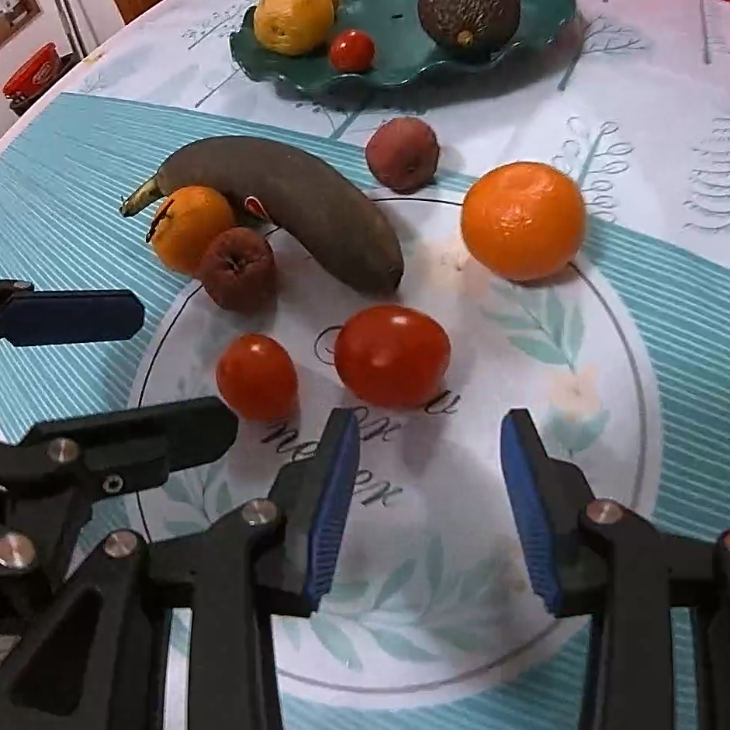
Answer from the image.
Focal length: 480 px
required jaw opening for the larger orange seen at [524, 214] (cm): 4.3
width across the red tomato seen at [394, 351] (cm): 3.5
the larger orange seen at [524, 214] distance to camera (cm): 15.3
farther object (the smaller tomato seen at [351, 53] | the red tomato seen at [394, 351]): smaller tomato
